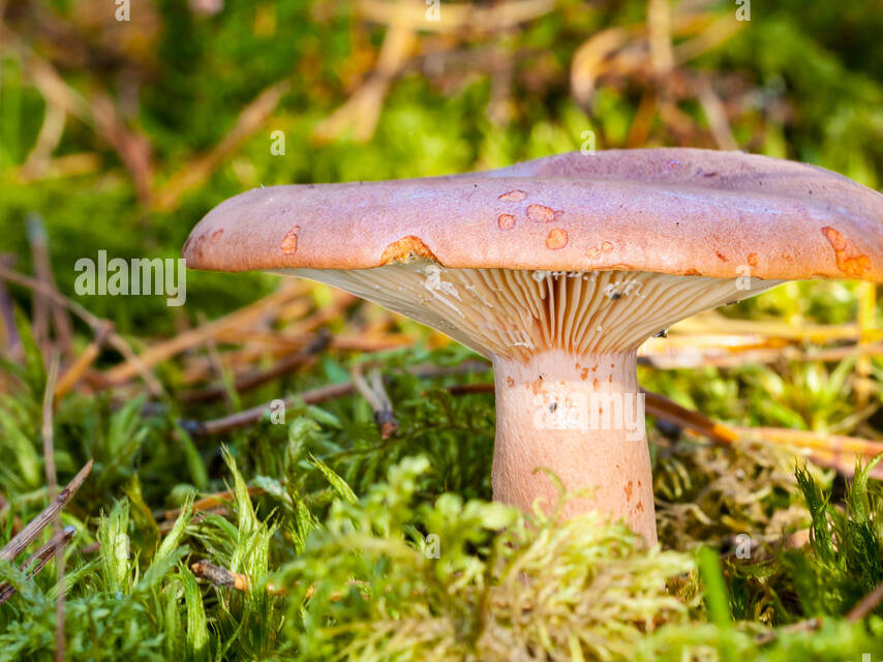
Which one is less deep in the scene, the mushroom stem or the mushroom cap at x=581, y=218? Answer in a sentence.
The mushroom cap is nearer.
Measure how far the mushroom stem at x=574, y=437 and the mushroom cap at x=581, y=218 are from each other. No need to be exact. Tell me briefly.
Looks like 0.04 m.
